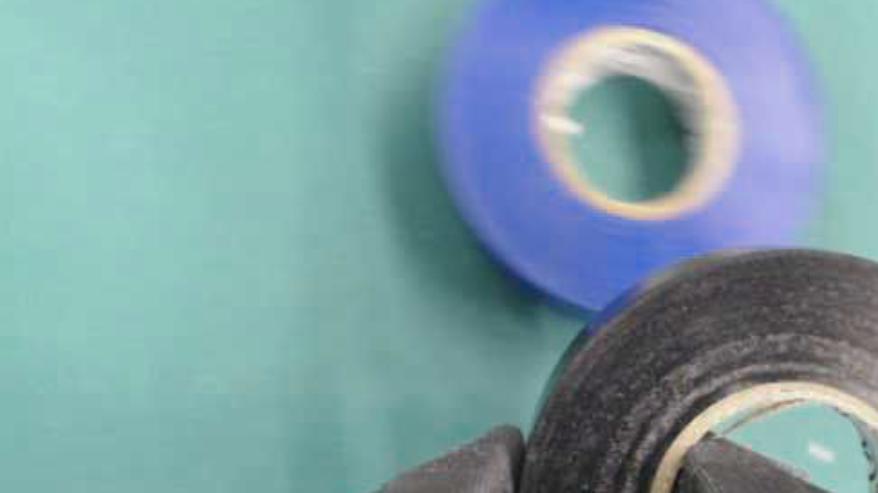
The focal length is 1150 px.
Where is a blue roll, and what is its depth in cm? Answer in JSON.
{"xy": [725, 56], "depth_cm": 22.5}
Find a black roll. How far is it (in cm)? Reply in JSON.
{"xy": [728, 324], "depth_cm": 13.7}
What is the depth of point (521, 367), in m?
0.234
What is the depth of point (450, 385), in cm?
23.2
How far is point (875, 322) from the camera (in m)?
0.137
